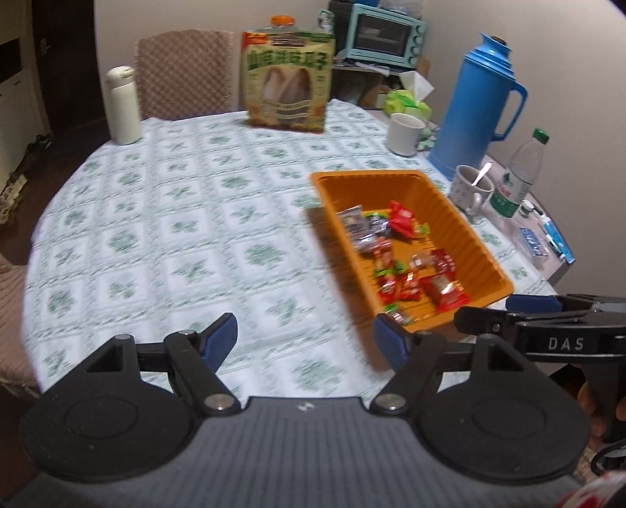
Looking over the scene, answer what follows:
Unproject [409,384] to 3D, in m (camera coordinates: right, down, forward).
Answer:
(0.027, 0.035, 0.066)

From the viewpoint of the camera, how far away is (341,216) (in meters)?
0.44

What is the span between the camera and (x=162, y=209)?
1.403 ft

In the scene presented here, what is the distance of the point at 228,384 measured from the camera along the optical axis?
0.27 meters

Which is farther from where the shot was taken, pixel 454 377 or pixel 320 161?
pixel 320 161

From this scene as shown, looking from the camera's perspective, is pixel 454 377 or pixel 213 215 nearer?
pixel 454 377

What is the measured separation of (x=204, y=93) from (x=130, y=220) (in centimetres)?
97.8

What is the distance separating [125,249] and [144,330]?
5.50 inches

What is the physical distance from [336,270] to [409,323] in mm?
120

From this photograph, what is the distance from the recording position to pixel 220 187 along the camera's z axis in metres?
0.48

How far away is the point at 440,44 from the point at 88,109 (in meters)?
3.01

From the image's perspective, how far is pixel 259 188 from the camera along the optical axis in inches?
19.26

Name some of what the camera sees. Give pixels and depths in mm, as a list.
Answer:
- orange tray (459, 221): 399 mm
- big sunflower-seed bag (288, 78): 558 mm
- white flask (123, 106): 501 mm
- blue thermos (475, 106): 485 mm

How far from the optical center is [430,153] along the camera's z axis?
64.2 cm

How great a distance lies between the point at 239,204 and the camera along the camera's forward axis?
1.497 ft

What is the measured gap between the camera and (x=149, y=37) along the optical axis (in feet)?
2.77

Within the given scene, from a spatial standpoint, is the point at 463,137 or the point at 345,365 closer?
the point at 345,365

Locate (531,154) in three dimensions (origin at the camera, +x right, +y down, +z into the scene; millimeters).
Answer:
(409, -167, 391)
